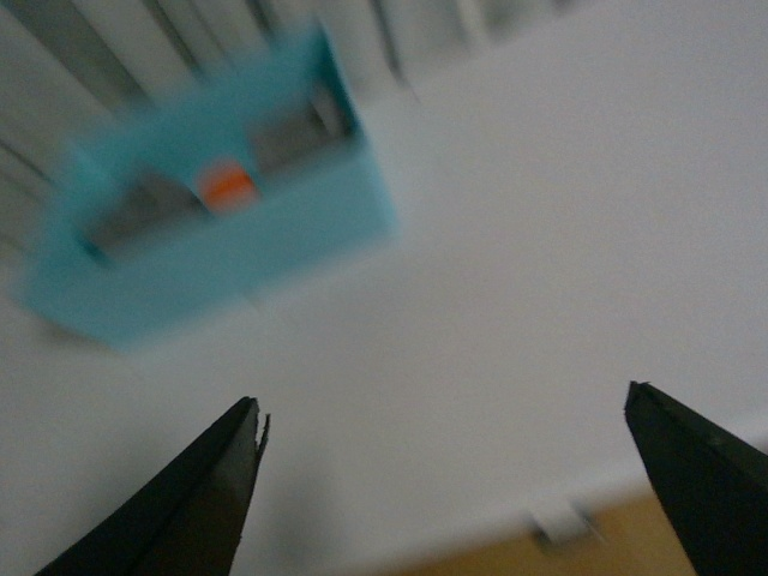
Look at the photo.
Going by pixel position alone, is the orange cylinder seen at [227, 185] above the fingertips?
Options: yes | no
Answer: yes
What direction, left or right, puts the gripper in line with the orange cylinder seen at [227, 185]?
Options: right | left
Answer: left
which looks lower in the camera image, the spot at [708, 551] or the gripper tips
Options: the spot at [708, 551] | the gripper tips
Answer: the spot at [708, 551]
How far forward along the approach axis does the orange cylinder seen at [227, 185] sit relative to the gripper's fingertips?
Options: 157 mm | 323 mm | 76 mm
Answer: 323 mm
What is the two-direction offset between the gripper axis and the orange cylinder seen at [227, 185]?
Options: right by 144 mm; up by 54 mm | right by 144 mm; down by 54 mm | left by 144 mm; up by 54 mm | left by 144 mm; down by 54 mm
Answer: left by 144 mm; down by 54 mm
